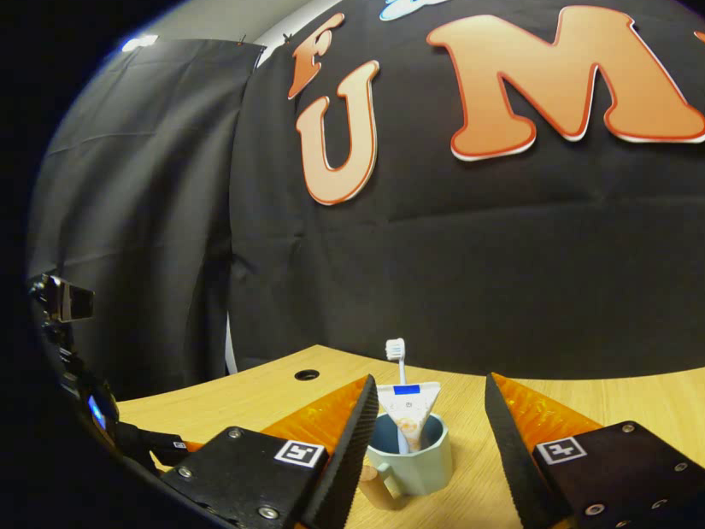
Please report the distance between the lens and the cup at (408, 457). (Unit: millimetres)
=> 153
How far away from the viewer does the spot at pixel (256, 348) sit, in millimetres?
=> 736
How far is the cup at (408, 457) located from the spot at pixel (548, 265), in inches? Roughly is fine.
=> 11
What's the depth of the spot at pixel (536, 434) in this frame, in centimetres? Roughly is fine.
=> 6
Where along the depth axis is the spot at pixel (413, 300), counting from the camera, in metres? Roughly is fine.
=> 0.43
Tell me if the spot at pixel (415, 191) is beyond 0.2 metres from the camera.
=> yes
